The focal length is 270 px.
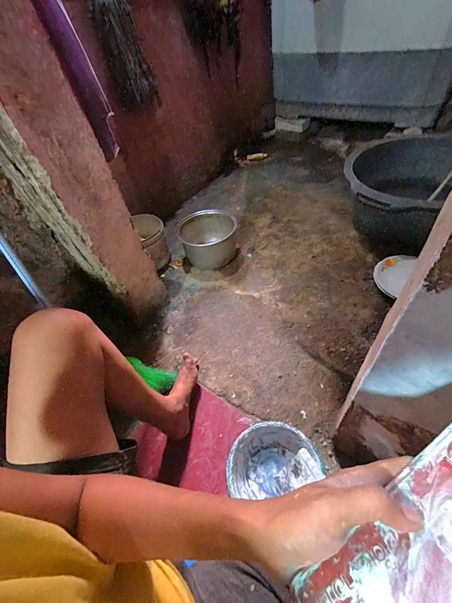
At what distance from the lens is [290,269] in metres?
1.085

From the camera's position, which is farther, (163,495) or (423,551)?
(163,495)

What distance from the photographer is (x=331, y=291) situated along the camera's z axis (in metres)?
1.007

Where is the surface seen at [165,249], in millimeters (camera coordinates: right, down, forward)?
(-254, -218, 1141)

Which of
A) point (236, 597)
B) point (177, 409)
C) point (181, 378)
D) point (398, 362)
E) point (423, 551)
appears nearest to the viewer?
point (423, 551)

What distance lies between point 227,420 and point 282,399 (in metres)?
0.157

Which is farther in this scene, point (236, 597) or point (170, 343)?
point (170, 343)

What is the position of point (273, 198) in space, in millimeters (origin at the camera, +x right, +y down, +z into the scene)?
(253, -545, 1446)

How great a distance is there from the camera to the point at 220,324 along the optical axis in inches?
36.33

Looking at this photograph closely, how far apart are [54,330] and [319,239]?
3.495ft

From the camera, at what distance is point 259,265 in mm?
1113

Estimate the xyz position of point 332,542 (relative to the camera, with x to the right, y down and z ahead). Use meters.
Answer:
(0.065, 0.147, 0.166)

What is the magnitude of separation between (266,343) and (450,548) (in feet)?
2.301

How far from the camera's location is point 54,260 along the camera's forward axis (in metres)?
0.834

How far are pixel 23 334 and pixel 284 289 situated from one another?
813 millimetres

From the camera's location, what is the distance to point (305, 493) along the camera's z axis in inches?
7.47

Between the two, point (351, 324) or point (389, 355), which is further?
point (351, 324)

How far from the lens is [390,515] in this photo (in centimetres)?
16.5

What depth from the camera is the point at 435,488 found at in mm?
173

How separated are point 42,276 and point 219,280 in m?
0.592

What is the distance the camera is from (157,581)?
305 mm

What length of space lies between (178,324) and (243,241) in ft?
1.739

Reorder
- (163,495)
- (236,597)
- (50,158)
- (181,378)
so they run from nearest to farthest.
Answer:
(163,495), (236,597), (50,158), (181,378)
